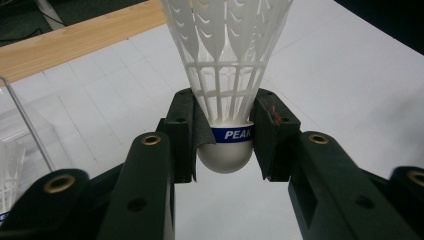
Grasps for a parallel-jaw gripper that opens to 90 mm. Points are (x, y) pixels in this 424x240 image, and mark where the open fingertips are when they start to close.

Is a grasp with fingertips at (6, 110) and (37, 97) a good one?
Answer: Yes

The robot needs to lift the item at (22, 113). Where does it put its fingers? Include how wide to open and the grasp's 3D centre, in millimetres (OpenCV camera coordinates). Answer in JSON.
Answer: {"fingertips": [[14, 117], [36, 107]], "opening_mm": 22, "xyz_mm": [-209, -9, 241]}

